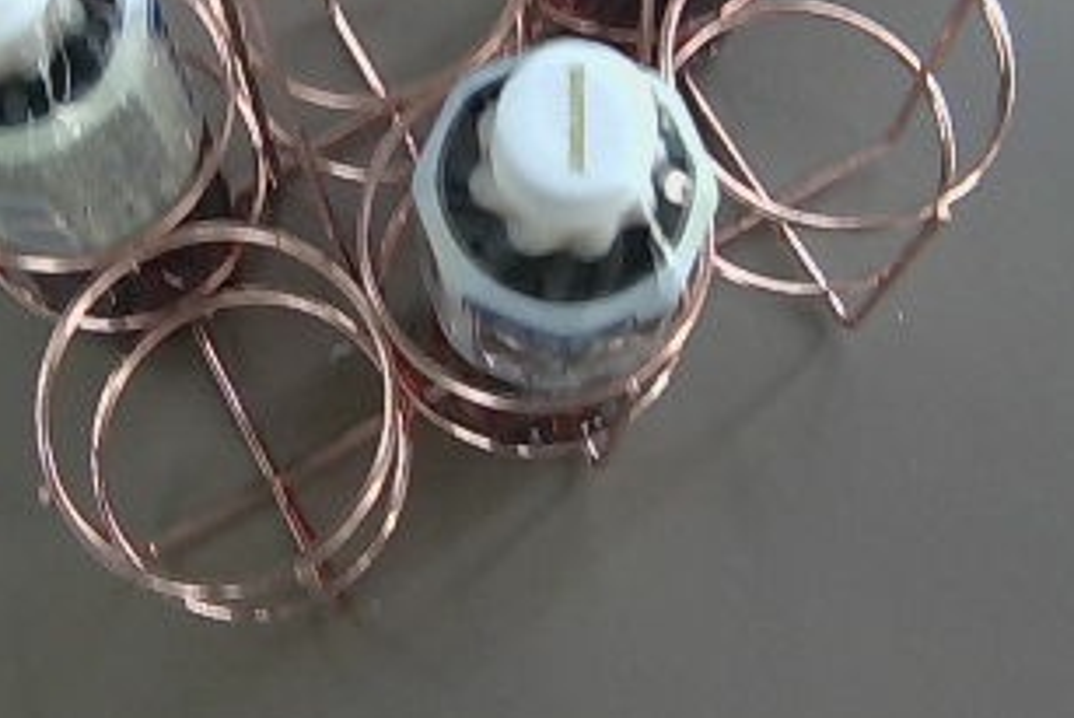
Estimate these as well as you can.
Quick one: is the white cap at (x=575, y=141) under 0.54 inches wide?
No
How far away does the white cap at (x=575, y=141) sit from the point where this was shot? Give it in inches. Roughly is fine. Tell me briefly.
Estimated at 12 inches.
